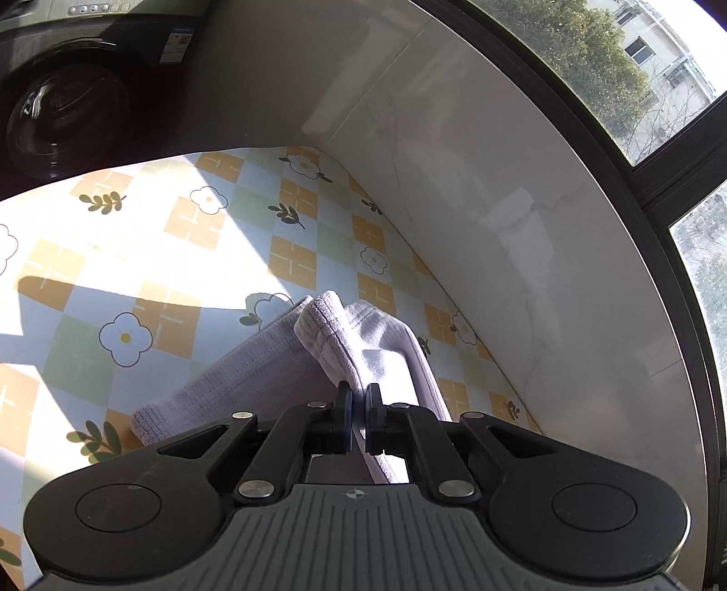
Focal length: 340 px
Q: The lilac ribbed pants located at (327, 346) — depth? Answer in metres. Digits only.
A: 0.159
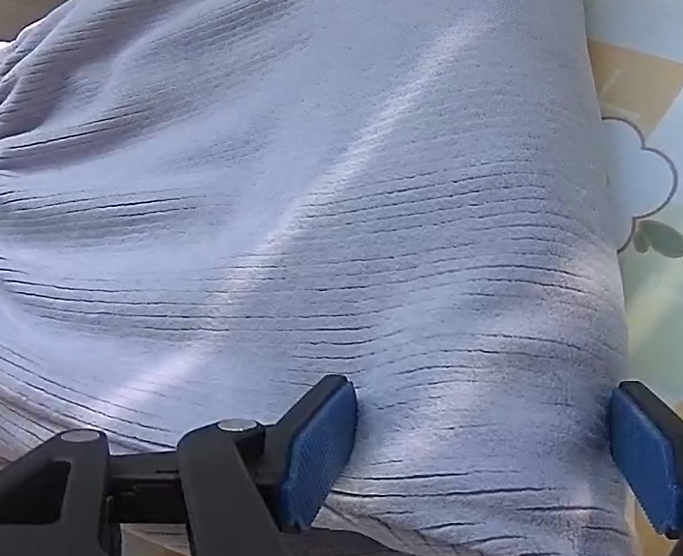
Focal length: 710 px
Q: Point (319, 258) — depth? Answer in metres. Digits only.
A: 0.165
